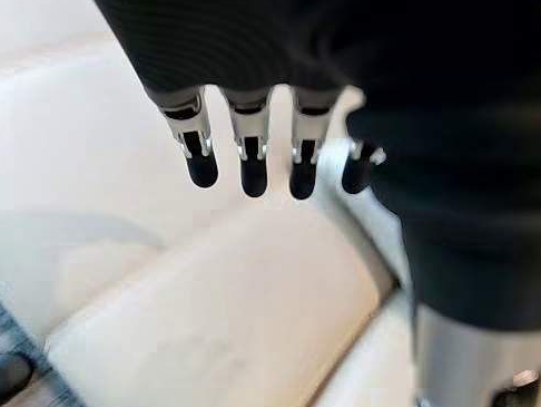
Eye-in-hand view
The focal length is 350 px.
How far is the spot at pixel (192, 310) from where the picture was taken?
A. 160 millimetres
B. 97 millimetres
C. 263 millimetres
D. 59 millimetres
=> C
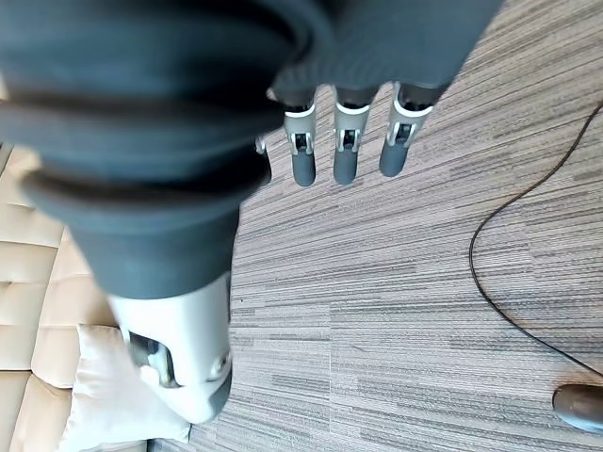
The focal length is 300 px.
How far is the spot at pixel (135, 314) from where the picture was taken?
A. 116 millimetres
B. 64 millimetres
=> B
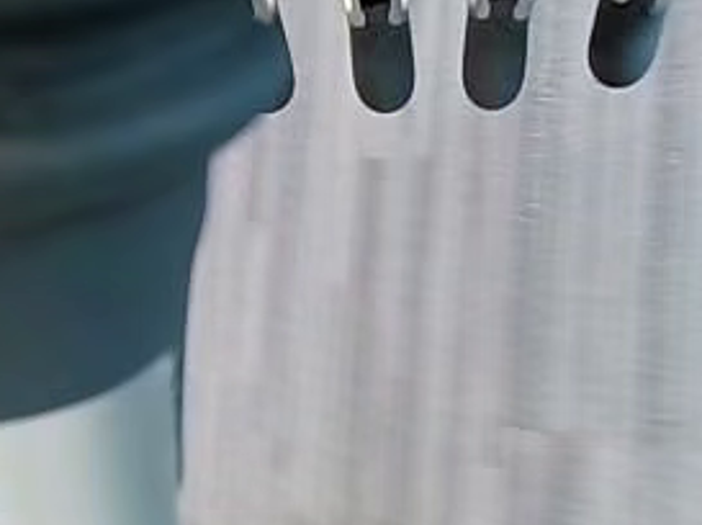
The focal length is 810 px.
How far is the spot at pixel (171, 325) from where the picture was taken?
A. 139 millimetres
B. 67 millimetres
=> B
